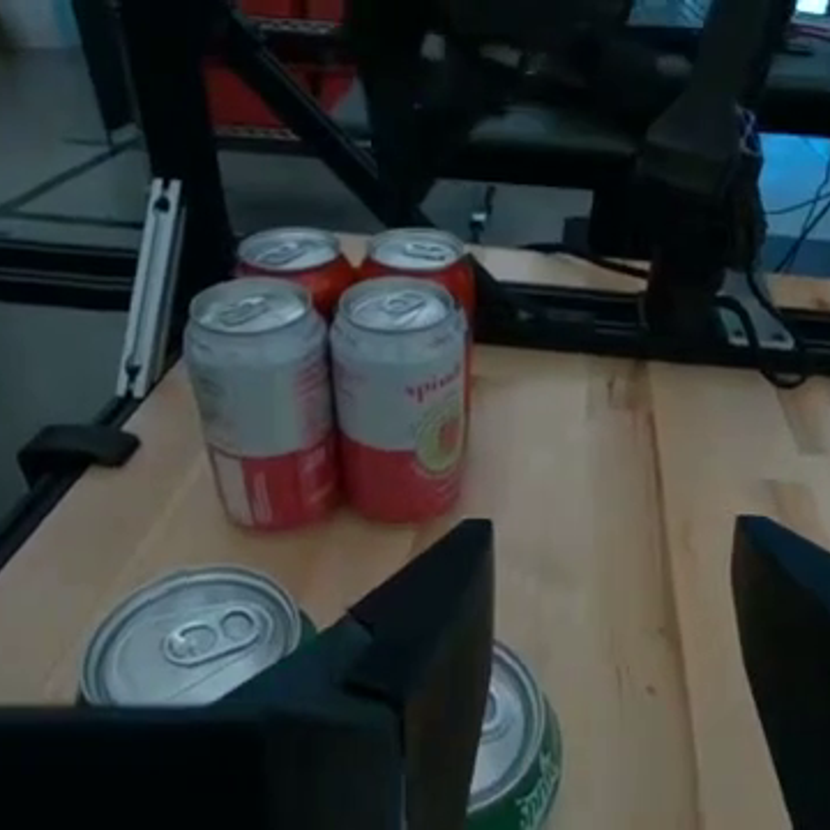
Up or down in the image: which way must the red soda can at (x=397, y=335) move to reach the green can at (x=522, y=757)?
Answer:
down
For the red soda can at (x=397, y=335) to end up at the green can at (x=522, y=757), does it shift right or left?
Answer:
right
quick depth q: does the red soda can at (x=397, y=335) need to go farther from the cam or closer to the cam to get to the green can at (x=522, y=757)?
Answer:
closer
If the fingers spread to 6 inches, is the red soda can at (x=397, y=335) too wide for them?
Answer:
no
